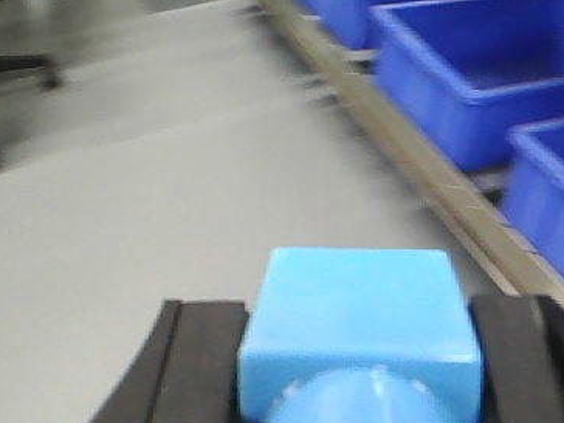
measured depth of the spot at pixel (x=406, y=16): 1.4 m
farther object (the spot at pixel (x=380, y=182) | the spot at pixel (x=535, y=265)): the spot at pixel (x=380, y=182)
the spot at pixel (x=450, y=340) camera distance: 0.1 m
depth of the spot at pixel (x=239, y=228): 1.7 m
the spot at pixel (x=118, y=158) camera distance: 2.0 m
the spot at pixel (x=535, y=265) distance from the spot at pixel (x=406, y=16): 0.6 m
